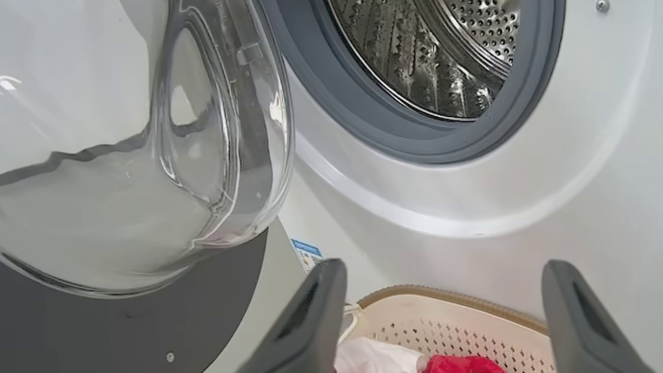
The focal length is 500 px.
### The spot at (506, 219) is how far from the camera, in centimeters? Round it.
47 cm.

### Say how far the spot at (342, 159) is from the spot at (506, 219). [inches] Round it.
9 in.

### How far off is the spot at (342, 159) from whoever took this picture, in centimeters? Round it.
63 cm.

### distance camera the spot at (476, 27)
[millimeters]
732 mm.

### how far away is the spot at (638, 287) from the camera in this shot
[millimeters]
391 mm.

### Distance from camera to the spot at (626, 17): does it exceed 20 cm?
Yep.

